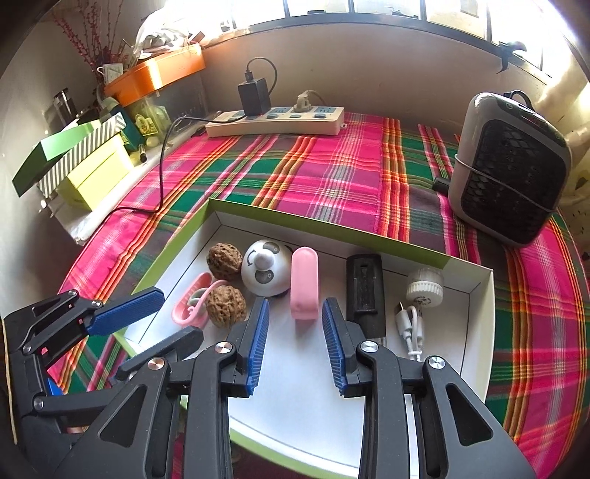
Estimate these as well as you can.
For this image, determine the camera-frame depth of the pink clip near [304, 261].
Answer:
150 mm
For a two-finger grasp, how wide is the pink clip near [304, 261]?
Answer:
17 mm
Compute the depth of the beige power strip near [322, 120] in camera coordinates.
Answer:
302 mm
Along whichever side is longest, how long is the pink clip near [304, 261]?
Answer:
48 mm
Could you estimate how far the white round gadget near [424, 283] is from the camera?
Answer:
125 mm
